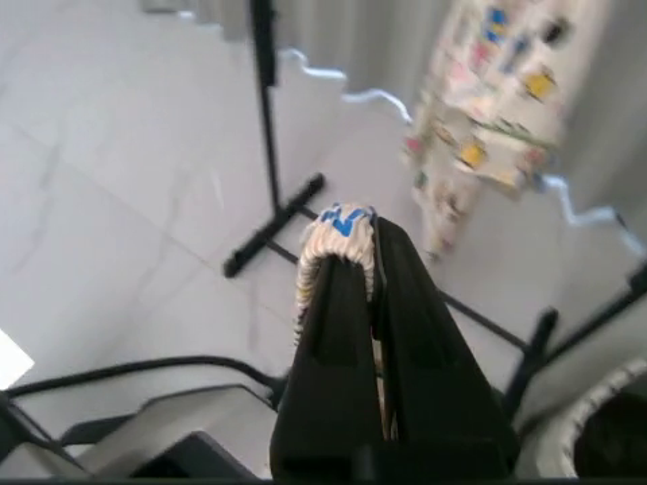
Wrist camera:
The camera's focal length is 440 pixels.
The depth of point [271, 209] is 1.214 m.
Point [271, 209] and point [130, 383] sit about 0.554 m from each other.
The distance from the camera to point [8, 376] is 0.953 m.
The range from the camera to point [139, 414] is 0.692 m.
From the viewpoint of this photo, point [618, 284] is 1.113 m away.
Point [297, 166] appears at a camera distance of 1.300 m.
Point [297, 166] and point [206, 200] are 0.281 m apart.
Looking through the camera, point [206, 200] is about 1.225 m away.
